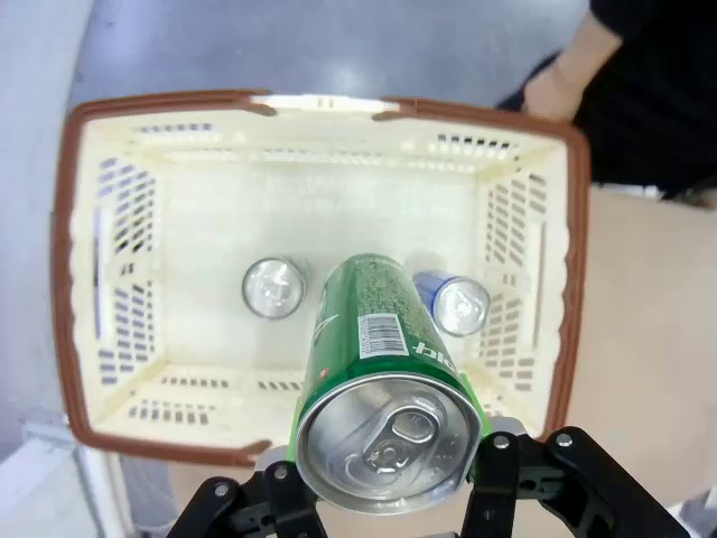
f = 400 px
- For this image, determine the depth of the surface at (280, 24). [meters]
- Around 1.219 m.
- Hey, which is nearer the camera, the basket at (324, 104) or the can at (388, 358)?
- the can
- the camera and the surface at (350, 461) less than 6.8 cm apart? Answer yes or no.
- no
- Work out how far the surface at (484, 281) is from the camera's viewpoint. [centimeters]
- Roughly 44.7 cm from the viewpoint.
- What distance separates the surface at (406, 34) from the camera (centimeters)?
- Looks like 126.8 cm.
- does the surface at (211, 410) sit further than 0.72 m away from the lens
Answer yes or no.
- no
